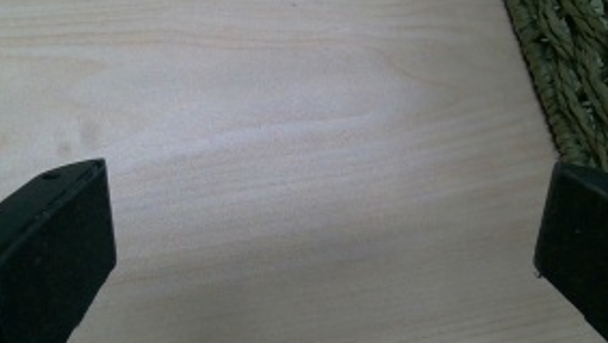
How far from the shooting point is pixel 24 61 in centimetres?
15.0

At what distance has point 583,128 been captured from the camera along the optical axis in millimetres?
154

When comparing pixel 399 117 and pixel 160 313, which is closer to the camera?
pixel 160 313

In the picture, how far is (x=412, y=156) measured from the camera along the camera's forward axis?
0.160m

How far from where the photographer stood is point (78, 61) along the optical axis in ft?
0.503

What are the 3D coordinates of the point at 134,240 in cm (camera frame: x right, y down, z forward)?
(-5.1, 2.1, 13.8)

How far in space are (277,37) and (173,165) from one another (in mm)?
59

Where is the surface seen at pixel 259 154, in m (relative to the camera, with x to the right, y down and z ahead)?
(-0.015, -0.006, 0.152)

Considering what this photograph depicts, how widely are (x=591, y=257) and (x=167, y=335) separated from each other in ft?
0.349

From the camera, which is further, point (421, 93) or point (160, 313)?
point (421, 93)

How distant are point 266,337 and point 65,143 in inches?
3.39

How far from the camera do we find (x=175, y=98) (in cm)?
15.4

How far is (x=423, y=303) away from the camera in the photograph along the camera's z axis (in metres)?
0.144

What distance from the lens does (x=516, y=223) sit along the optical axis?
6.21 inches

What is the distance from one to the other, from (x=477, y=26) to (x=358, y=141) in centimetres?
7.0

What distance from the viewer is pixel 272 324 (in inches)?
5.35

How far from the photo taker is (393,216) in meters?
0.152

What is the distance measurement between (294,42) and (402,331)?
0.104m

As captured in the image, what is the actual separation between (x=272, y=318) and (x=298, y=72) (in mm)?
83

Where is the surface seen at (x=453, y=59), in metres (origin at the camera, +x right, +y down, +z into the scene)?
(0.055, -0.042, 0.175)
